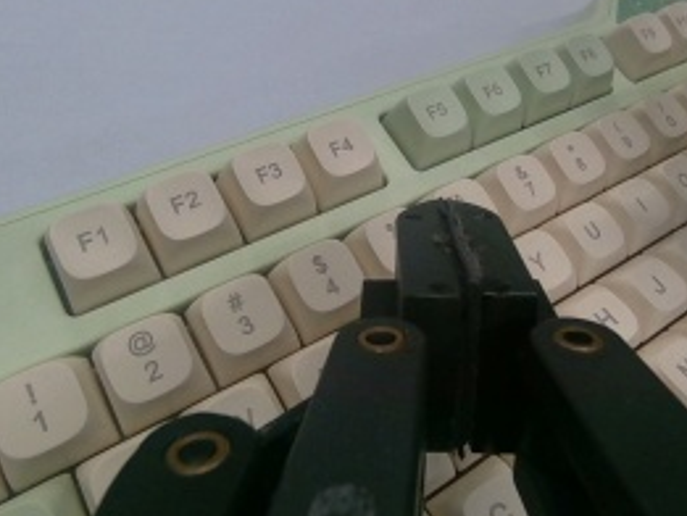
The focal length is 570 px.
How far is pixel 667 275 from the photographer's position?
0.439ft

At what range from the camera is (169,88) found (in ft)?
0.62

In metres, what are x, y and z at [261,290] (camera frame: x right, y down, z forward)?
(-0.016, 0.006, 0.116)

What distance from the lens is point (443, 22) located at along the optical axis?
0.23m

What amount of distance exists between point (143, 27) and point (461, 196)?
137 millimetres

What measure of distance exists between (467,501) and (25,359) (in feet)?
0.28

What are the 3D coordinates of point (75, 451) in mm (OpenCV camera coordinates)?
(-46, 33, 102)

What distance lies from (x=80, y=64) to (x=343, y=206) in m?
0.12

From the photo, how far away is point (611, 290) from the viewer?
5.14 inches

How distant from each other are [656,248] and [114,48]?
0.18 m

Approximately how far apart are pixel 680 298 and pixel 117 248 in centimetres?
12.6

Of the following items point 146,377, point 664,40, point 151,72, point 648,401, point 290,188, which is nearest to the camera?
point 648,401

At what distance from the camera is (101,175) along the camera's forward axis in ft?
0.56

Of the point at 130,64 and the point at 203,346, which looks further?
the point at 130,64

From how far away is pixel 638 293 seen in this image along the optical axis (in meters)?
0.13

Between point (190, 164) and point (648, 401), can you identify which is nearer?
point (648, 401)

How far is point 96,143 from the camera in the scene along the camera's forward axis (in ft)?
0.58

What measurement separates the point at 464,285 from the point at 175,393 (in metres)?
0.06

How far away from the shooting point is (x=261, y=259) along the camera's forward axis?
12.6 cm

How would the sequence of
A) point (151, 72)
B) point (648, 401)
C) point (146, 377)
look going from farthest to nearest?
point (151, 72)
point (146, 377)
point (648, 401)

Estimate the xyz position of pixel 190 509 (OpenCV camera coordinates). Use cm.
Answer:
(-1.4, 2.3, 5.3)

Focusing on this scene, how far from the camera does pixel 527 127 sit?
0.16 metres

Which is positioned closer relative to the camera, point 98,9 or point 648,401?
point 648,401
